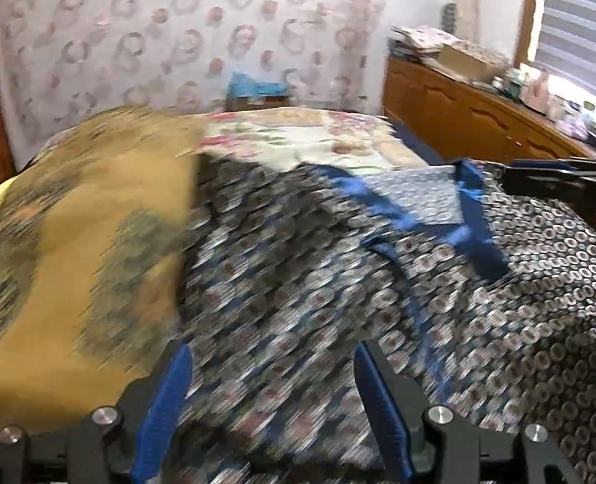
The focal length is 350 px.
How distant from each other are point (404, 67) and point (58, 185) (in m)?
2.153

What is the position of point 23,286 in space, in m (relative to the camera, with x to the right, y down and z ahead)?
(-0.151, 0.023, 0.145)

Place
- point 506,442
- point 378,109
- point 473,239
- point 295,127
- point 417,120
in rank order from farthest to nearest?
point 378,109 > point 417,120 > point 295,127 > point 473,239 > point 506,442

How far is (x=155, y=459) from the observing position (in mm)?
67

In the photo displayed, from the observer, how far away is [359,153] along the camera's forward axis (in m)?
1.113

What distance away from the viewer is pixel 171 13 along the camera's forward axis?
1447mm

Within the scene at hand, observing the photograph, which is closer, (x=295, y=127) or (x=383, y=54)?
(x=295, y=127)

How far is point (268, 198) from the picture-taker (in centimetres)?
27.0

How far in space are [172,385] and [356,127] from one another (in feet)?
4.427

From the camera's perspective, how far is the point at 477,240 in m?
0.283

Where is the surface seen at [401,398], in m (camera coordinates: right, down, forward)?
(0.028, 0.041, 0.081)

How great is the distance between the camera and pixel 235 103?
1.757 m

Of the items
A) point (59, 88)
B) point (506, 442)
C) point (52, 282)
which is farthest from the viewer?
point (59, 88)

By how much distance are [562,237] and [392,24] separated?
6.902 feet

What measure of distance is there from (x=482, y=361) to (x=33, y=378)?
24.1 cm

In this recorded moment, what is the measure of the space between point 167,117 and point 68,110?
5.956 feet

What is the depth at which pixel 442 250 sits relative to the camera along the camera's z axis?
0.866 ft

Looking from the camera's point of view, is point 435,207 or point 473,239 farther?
point 435,207

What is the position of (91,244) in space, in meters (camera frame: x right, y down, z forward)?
(-0.109, 0.000, 0.159)

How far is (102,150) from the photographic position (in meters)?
0.229

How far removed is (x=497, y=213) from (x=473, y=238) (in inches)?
2.96

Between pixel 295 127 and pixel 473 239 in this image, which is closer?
pixel 473 239

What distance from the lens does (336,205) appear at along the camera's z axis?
296mm
